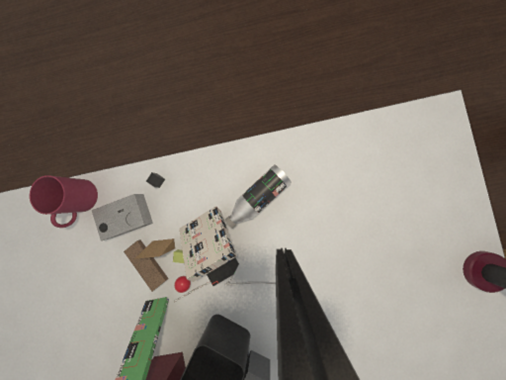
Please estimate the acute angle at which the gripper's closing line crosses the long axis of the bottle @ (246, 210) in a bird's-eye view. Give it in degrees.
44

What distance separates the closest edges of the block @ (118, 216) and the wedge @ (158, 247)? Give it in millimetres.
44

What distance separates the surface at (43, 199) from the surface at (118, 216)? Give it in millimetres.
185

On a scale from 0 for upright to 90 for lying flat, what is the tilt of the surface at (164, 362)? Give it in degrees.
0

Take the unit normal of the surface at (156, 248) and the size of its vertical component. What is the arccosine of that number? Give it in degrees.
72

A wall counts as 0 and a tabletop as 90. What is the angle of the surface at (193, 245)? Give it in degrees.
51

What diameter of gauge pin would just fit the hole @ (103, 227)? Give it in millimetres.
24

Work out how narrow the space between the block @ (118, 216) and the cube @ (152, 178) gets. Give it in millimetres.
39

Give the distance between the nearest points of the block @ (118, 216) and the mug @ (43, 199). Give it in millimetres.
28

